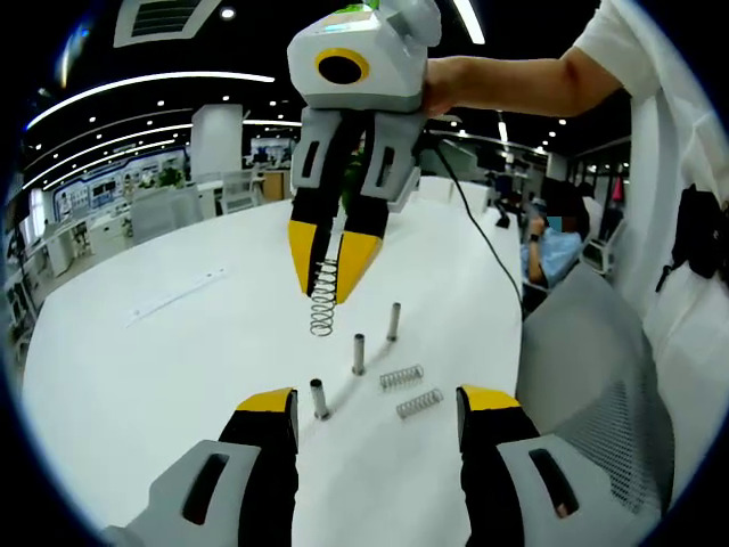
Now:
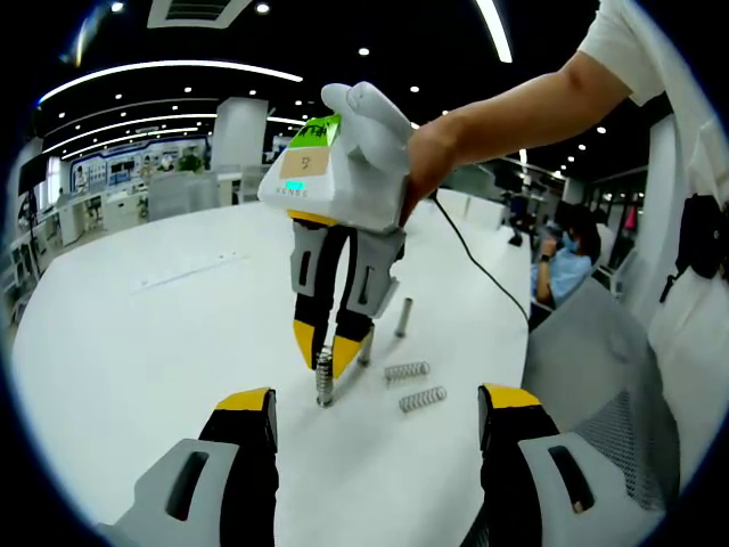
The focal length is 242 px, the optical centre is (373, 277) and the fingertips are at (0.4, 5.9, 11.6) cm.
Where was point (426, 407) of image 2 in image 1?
[424, 410]
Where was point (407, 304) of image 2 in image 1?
[395, 309]
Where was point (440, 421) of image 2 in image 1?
[438, 423]
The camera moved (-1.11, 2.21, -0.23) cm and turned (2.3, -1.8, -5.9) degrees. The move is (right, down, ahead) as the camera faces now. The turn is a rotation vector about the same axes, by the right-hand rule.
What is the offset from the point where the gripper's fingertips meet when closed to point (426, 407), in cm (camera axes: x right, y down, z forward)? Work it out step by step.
Match in image 1: (424, 410)
Lens distortion: too large to triangulate
Depth ≈ 23.2 cm
Right of the camera ≈ 5.8 cm
Down from the camera ≈ 14.2 cm
From the fingertips = (right, down, depth) − fingertips = (5.8, 14.2, 23.2) − (0.4, 5.9, 11.6) = (5.4, 8.3, 11.6) cm
Between the fingers? no
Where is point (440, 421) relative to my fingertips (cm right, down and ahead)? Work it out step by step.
Match in image 1: (438, 423)
Lens distortion: too large to triangulate
Depth ≈ 21.5 cm
Right of the camera ≈ 7.0 cm
Down from the camera ≈ 15.1 cm
From the fingertips = (right, down, depth) − fingertips = (7.0, 15.1, 21.5) − (0.4, 5.9, 11.6) = (6.6, 9.2, 9.9) cm
Between the fingers? no
